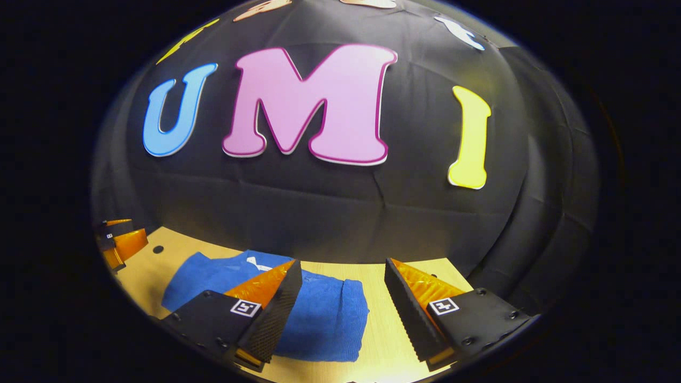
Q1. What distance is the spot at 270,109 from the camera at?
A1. Around 28.6 centimeters

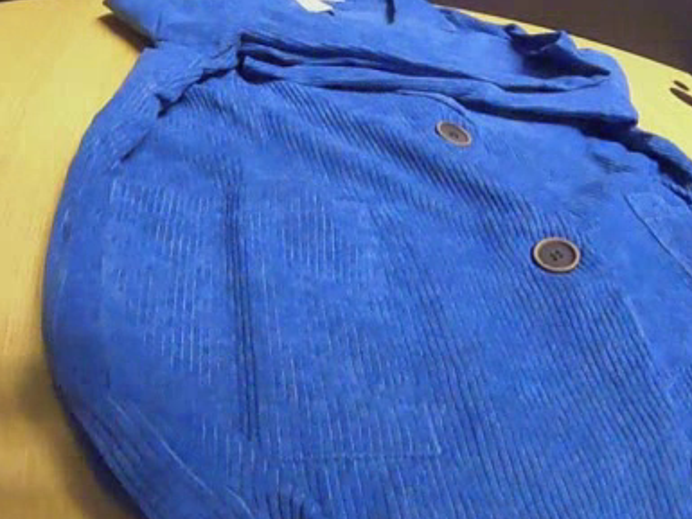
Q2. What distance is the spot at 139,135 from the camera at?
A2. Around 26.2 centimeters

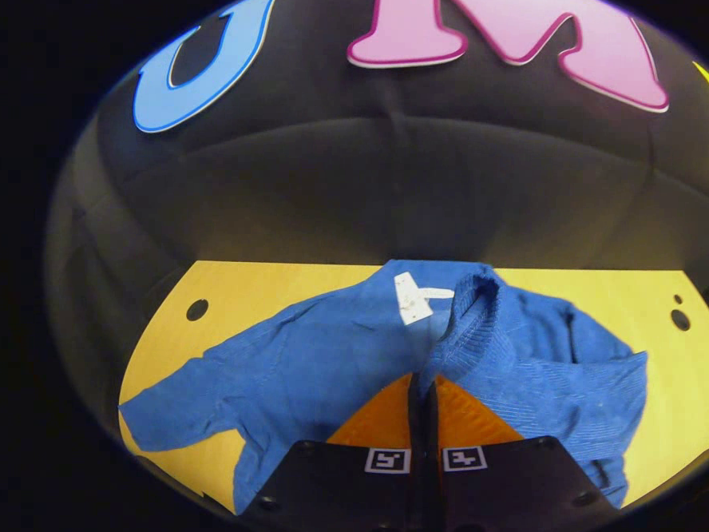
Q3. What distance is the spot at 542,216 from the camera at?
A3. Around 25.8 centimeters

